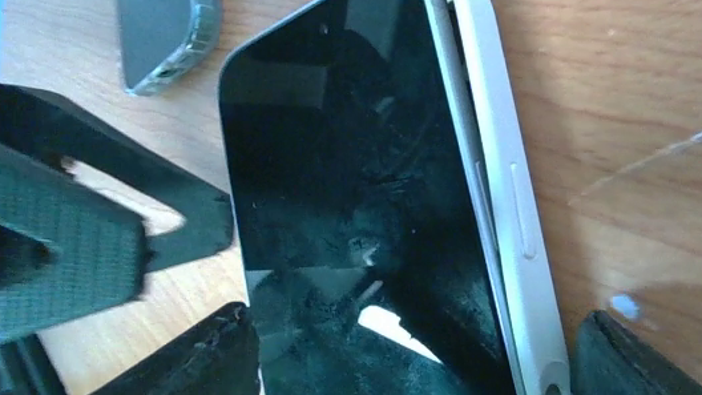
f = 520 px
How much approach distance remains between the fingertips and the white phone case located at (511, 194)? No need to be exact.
1 cm
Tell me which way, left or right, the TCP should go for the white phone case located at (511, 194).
right
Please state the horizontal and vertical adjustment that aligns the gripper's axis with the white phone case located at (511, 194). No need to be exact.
right 2 cm, up 2 cm
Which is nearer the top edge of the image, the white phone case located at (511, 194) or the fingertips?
the white phone case located at (511, 194)
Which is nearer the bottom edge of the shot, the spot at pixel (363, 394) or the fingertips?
the spot at pixel (363, 394)
